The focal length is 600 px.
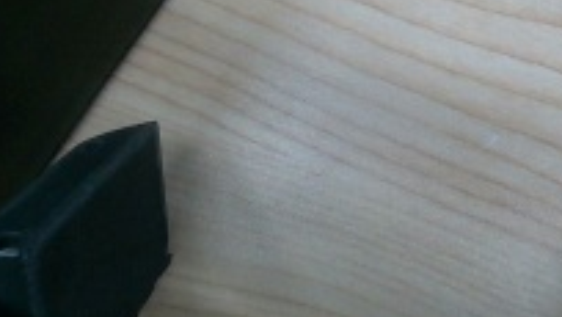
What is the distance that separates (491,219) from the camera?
0.100 metres

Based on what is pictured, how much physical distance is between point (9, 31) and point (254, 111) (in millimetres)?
43

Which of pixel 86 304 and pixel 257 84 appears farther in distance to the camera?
pixel 257 84

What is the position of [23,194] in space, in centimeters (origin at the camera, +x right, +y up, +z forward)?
(-2.9, -0.4, 7.2)

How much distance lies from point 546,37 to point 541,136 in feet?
0.075

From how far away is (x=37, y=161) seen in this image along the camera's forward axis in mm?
107

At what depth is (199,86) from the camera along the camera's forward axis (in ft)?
0.387

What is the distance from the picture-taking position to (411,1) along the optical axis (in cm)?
12.2

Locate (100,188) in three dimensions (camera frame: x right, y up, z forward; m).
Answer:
(-0.021, -0.003, 0.074)

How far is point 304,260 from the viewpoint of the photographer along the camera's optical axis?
0.101 metres

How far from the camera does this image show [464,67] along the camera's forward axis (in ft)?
0.372

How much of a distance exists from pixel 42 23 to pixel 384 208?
0.205 ft

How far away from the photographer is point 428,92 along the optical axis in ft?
0.367

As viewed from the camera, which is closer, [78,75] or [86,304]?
[86,304]

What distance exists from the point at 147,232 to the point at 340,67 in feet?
0.166

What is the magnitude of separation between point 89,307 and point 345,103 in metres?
0.060

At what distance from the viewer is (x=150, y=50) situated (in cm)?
12.3

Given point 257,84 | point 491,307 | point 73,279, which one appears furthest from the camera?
point 257,84

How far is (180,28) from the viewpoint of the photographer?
124 mm

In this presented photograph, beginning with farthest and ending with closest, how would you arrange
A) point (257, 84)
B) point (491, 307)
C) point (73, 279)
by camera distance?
point (257, 84), point (491, 307), point (73, 279)

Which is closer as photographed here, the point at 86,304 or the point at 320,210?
the point at 86,304

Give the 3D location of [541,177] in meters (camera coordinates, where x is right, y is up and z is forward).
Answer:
(0.046, -0.003, 0.102)
